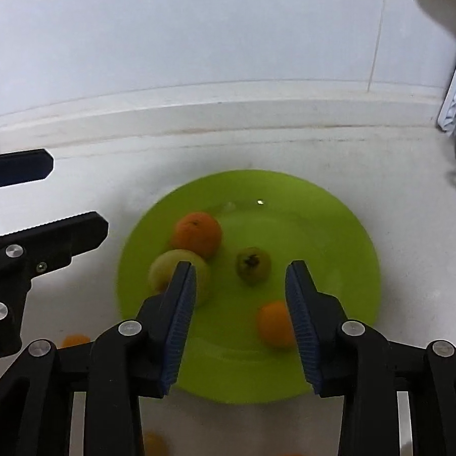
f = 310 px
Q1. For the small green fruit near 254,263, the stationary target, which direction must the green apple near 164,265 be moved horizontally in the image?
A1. Right

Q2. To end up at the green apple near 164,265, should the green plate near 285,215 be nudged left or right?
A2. Left

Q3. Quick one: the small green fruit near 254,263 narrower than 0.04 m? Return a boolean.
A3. True

